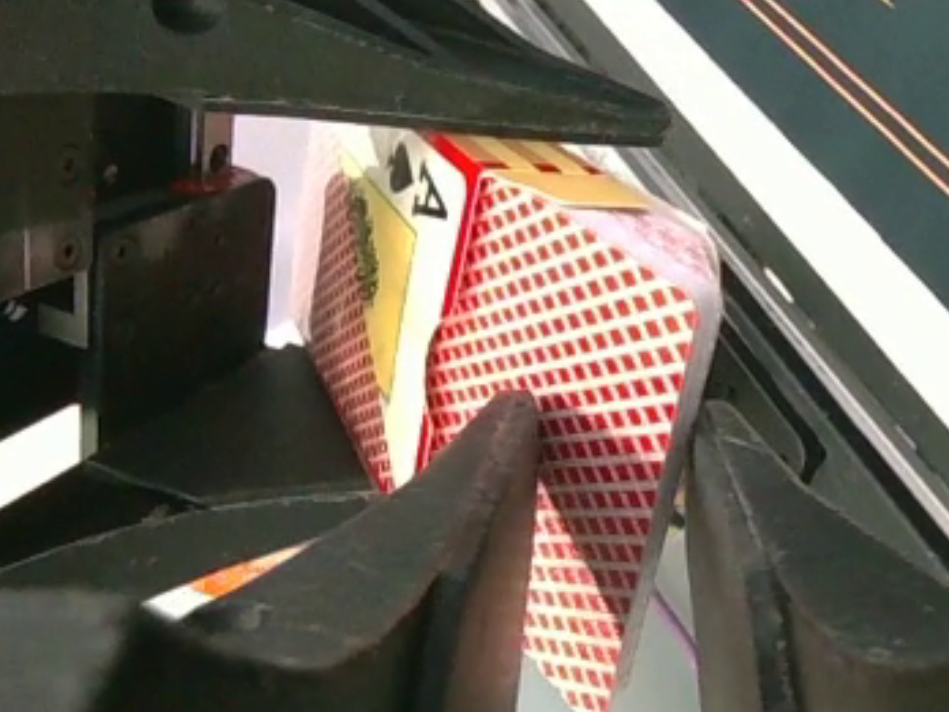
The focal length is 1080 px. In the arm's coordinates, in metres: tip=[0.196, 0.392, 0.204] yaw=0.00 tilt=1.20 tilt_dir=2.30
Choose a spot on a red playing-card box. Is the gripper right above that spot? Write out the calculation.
Red playing-card box: at (473, 265)
Spot straight below the gripper: (614, 417)
Gap right in the image ≈ -0.019 m
Gap up in the image ≈ 0.020 m
Image right, in the arm's axes = (cos(yaw), sin(yaw)) = (cos(0.00), sin(0.00)) = (1.000, 0.000)
Image up, in the arm's axes = (-sin(yaw), cos(yaw)) = (0.000, 1.000)
Move = gap right · image right + gap up · image up = -0.019 · (1.000, 0.000) + 0.020 · (0.000, 1.000) = (-0.019, 0.020) m
Target = tip + move = (0.196, 0.392) + (-0.019, 0.020) = (0.177, 0.412) m
Distance to move = √((-0.019)² + 0.020²) = 0.028 m
Lined up (within 0.02 m)? 0.028 ≥ 0.02, so no
